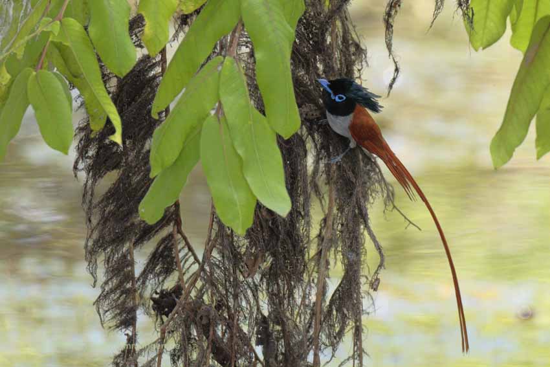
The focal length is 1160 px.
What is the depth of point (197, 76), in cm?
111.1
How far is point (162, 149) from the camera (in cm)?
109.6
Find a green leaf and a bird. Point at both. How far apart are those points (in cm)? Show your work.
Green leaf: at (253, 141), depth ≈ 107.5 cm
Bird: at (371, 142), depth ≈ 147.1 cm
Difference in the image plane ≈ 14.3 cm
Depth difference = 147.1 - 107.5 = 39.6 cm
Straight-line distance = sqrt(difference in the image plane^2 + depth difference^2) = sqrt(14.3^2 + 39.6^2) = 42.1 cm
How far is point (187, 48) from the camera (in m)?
1.128
